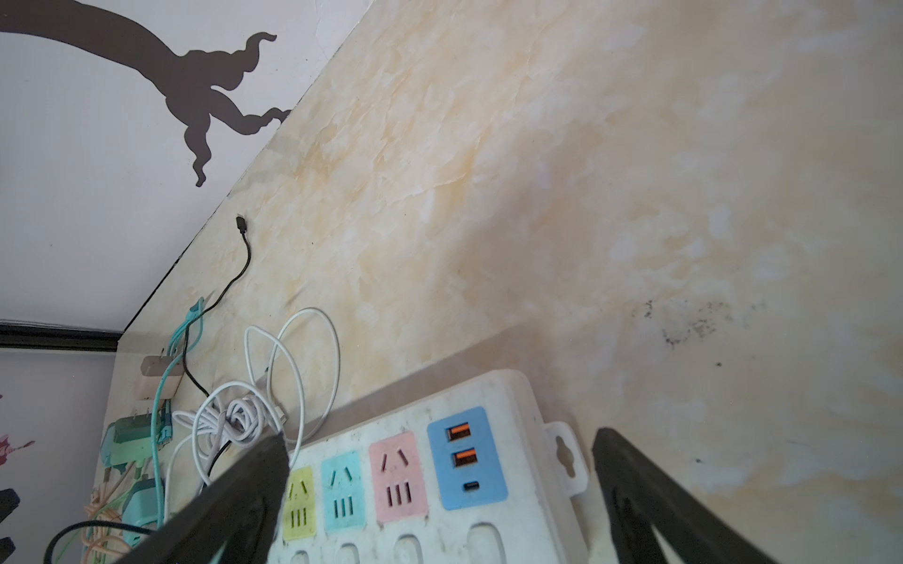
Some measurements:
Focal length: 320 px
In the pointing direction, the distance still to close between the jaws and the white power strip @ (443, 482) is 25mm.
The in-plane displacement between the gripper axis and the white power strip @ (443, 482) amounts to 4mm to the right and 58mm down.
